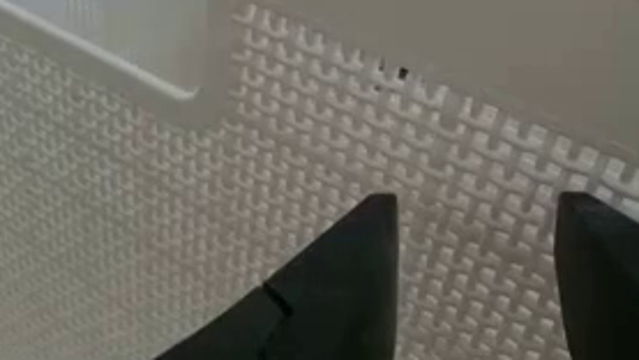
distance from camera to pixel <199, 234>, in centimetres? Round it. 18 centimetres.
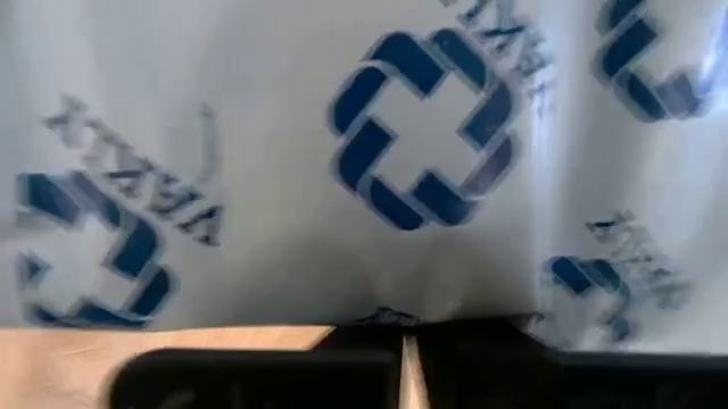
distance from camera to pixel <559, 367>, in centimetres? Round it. 3 centimetres.
